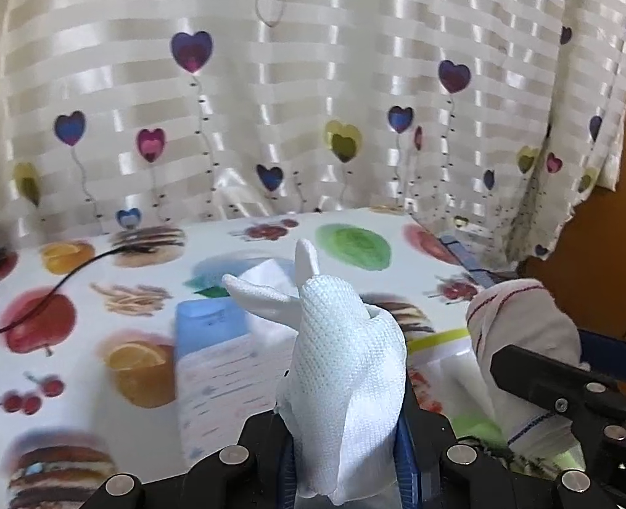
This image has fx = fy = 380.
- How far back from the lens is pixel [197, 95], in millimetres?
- Around 512 millimetres.
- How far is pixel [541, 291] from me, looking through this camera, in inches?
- 5.8 inches or so.
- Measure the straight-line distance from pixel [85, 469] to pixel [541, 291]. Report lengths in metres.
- Estimated: 0.290 metres.
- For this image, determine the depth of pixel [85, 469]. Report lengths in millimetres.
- That's 192 millimetres.
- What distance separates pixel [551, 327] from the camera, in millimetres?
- About 132 millimetres from the camera.
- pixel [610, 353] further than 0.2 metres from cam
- No.
